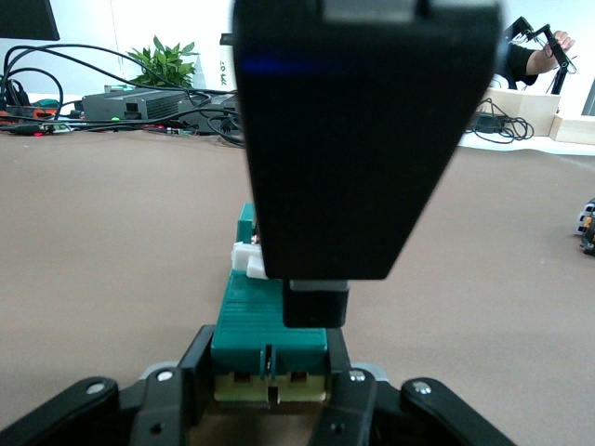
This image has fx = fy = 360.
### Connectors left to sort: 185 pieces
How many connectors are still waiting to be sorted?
185 pieces

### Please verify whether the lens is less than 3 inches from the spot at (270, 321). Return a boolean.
False

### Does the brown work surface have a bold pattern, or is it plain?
It is plain brown with no bold pattern.

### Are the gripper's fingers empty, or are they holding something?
Holding something

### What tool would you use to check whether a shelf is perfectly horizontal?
A spirit level

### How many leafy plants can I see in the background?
There is one leafy plant.

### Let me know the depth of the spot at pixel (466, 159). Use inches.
22 inches.

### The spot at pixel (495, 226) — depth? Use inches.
12 inches.

